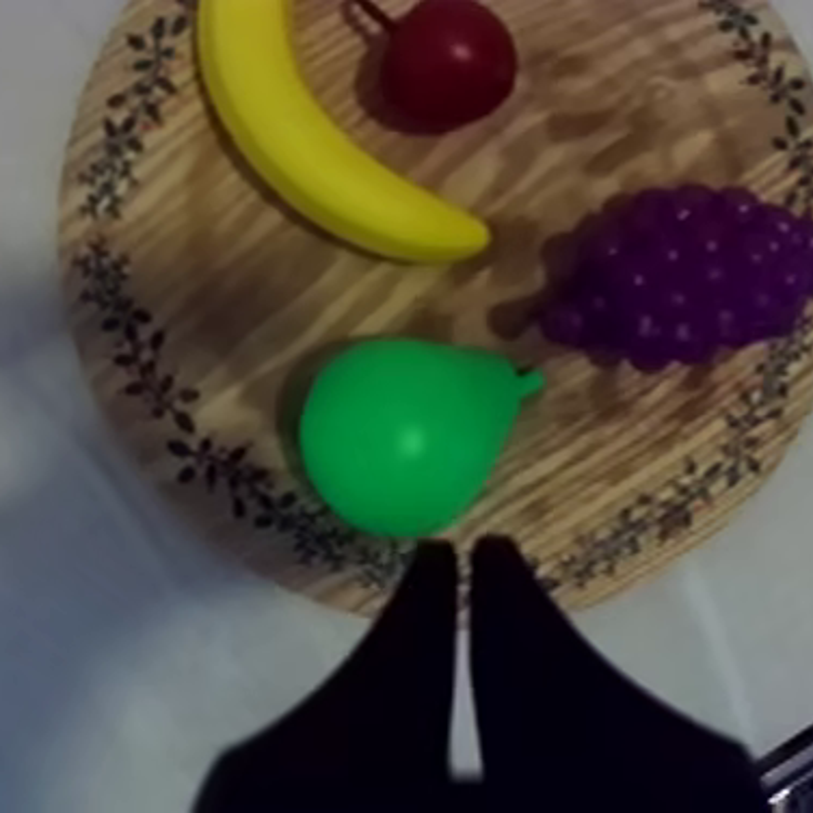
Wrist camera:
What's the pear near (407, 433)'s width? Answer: 7.0 cm
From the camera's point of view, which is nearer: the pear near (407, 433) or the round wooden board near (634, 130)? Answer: The pear
